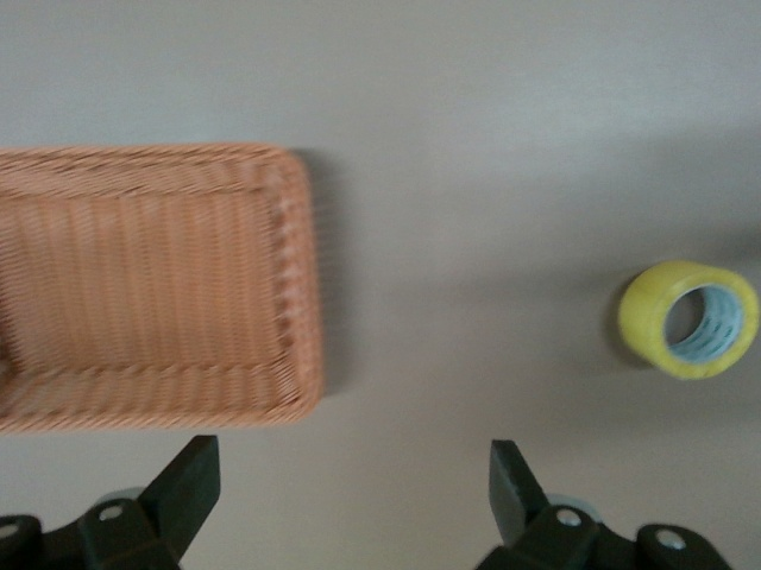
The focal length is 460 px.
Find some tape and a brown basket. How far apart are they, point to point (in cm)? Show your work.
Tape: pixel (722, 337), depth ≈ 44.4 cm
Brown basket: pixel (159, 272), depth ≈ 44.3 cm
Difference across the image ≈ 54.9 cm
Depth difference = 44.4 - 44.3 = 0.1 cm
Distance = √(difference across the image² + depth difference²) = √(54.9² + 0.1²) = 54.9 cm
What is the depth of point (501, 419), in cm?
50.0
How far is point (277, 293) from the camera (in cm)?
45.3
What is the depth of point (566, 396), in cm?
49.7
